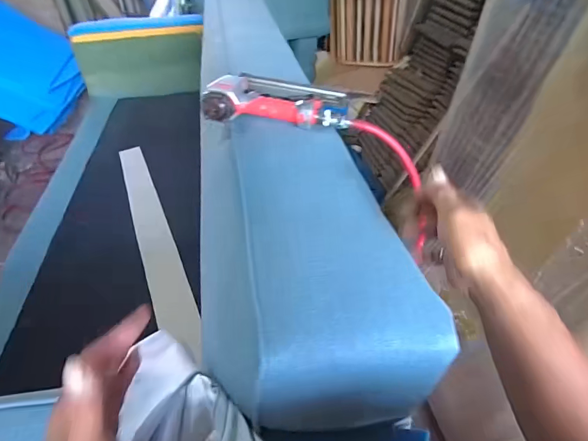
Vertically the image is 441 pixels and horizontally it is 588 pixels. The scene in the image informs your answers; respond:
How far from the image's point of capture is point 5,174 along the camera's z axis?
7.298ft

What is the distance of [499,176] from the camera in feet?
2.669

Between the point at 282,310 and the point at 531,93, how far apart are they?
0.741m

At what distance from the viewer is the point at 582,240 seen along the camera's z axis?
2.126 feet

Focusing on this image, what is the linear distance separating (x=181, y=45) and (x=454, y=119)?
1.441 meters

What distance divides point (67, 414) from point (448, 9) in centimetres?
266.0

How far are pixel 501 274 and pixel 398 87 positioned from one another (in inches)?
91.80

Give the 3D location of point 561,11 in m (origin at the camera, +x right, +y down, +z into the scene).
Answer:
(0.483, -0.378, 0.631)

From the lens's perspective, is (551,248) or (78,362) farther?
(551,248)

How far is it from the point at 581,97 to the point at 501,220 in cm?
29.1

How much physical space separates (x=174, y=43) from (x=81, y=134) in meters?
0.664

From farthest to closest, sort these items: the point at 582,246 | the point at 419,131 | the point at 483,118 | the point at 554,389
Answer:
the point at 419,131 > the point at 483,118 > the point at 582,246 > the point at 554,389

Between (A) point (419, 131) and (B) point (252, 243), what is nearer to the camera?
(B) point (252, 243)

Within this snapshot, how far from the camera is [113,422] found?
1.014 feet

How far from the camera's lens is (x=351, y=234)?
14.01 inches

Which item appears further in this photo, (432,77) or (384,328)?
(432,77)

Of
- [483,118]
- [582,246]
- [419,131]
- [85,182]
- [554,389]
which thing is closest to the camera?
[554,389]

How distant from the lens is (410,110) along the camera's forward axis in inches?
92.08

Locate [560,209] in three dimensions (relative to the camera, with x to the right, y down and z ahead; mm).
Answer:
(512, -20, 672)

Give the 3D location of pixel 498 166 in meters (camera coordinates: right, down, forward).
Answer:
(0.478, -0.127, 0.818)

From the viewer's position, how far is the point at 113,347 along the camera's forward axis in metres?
0.305

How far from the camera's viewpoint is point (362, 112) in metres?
2.588

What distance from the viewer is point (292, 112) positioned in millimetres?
530
